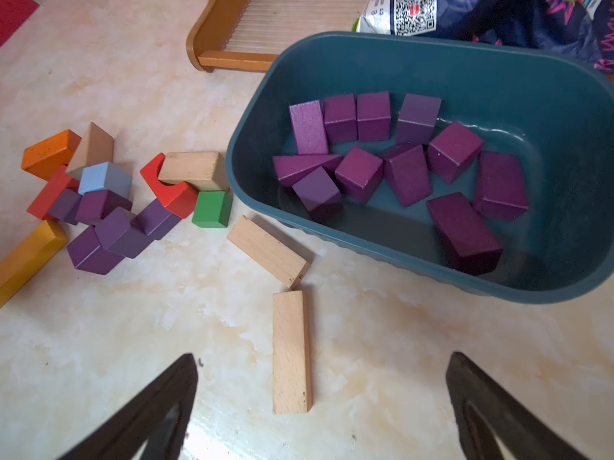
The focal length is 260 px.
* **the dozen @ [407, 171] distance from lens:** 20.3 centimetres
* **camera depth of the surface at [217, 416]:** 20.1 centimetres
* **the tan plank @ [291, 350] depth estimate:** 19.1 centimetres
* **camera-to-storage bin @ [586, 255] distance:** 13.2 centimetres
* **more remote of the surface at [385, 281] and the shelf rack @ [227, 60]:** the shelf rack @ [227, 60]
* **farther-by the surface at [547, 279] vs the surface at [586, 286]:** 3.0 centimetres
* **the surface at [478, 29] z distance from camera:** 20.1 centimetres
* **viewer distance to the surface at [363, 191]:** 20.4 centimetres
